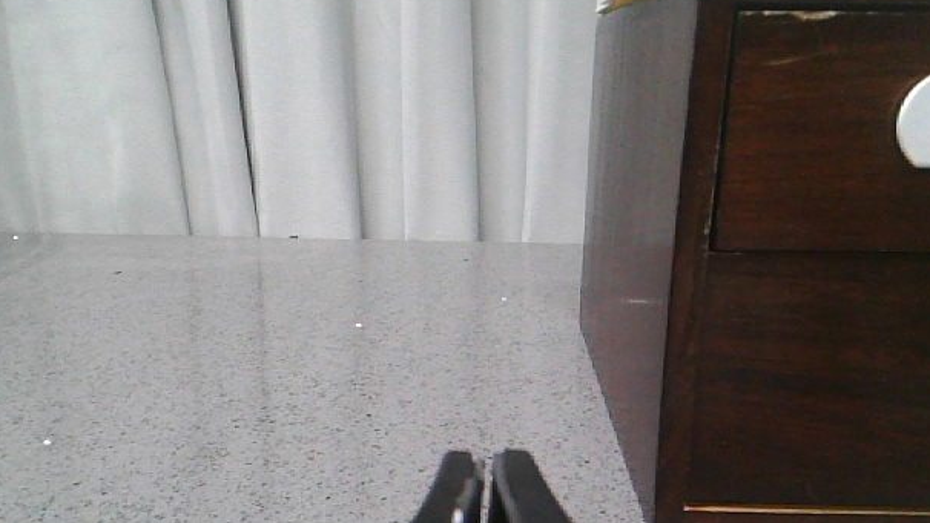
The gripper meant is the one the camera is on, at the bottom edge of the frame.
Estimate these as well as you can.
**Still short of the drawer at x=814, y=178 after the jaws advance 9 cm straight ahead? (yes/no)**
yes

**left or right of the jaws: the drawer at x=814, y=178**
right

